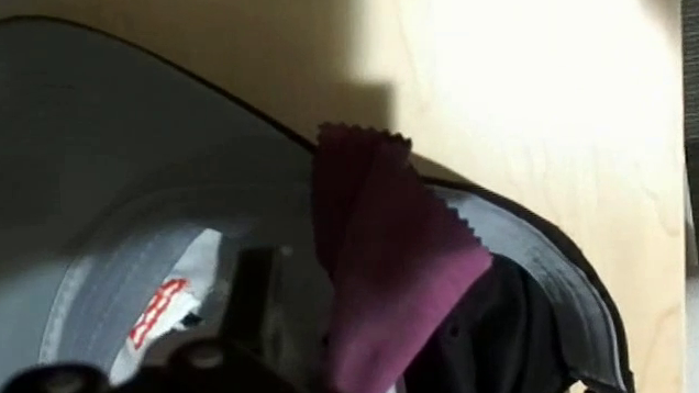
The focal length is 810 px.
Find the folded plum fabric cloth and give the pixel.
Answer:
(401, 277)

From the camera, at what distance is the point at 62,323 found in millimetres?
276

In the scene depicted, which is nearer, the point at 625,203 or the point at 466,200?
the point at 466,200

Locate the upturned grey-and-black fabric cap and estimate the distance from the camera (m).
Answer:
[125,178], 0.261 m

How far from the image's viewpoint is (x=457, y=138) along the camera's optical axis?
284mm

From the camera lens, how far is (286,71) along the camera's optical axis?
0.272 metres

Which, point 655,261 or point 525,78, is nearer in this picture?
point 525,78

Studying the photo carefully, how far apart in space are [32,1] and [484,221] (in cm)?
15.9

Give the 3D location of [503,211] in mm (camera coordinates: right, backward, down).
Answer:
(48, -248, 5)

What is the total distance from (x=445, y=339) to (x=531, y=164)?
71 mm

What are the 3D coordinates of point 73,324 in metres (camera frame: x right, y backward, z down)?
(-0.095, -0.276, 0.044)

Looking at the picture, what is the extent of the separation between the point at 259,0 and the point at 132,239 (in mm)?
90

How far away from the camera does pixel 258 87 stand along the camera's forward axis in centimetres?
27.3

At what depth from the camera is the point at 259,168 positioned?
25.4 cm

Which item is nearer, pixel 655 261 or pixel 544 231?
pixel 544 231

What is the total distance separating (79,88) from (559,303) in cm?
17.9

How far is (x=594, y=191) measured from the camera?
0.294 metres

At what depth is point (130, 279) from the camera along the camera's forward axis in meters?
0.273

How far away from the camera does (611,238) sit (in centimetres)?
30.0
